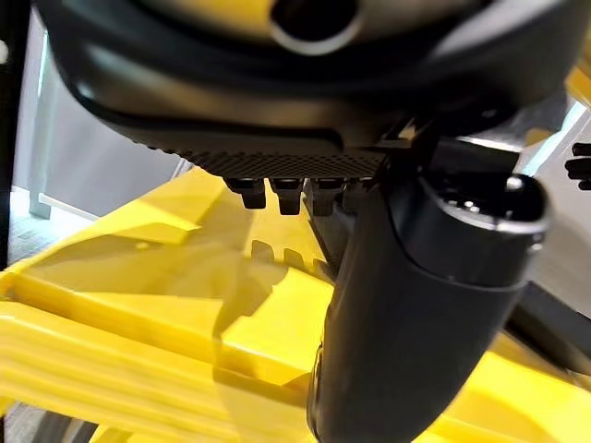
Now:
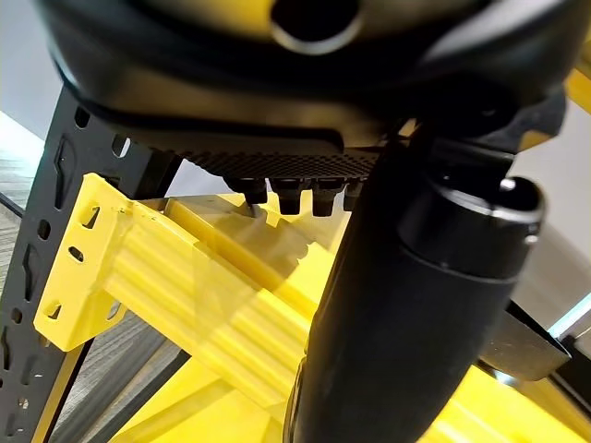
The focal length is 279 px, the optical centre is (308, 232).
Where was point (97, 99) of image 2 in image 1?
on the gripper
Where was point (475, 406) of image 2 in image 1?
hidden
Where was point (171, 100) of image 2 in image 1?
on the gripper
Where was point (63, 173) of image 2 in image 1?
out of view
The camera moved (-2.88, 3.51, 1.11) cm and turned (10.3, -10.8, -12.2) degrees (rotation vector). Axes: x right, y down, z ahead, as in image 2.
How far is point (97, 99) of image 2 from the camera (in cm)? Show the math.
Match in image 1: it moves with the camera, so can't triangulate
Estimated depth ≈ 5.5 cm
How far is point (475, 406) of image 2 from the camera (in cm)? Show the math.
Match in image 1: hidden, so can't triangulate
Estimated depth ≈ 17.2 cm
